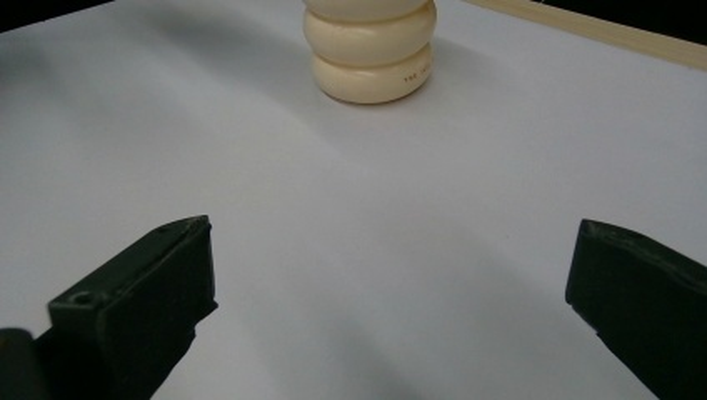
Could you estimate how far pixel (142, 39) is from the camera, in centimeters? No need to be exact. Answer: approx. 42 cm
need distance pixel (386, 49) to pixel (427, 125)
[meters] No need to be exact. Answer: approx. 0.06 m
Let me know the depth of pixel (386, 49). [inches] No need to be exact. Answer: approx. 10 in
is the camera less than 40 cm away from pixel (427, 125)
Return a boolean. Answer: true
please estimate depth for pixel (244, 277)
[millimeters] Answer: approx. 198 mm
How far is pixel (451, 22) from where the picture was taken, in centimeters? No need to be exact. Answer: approx. 38 cm
